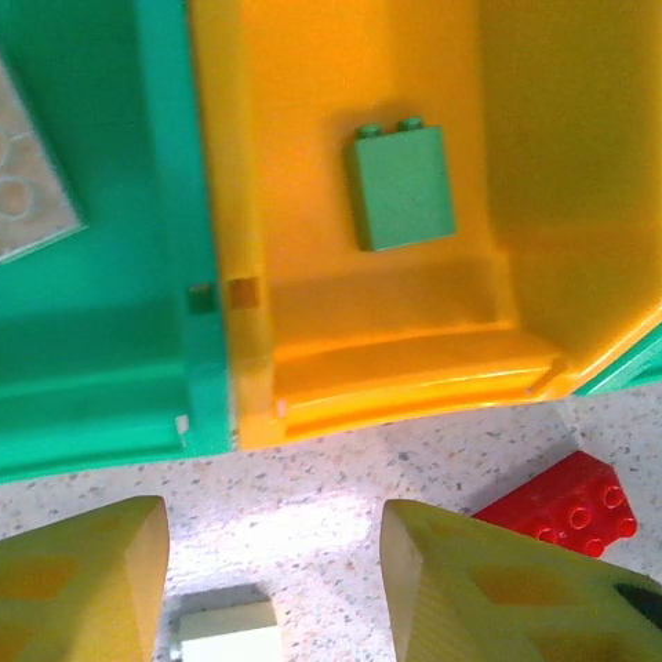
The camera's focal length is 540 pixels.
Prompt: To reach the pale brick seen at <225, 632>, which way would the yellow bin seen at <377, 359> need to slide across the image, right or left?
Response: left

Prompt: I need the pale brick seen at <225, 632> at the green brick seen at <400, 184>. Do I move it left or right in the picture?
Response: right

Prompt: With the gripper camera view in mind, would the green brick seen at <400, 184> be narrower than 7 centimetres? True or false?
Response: true

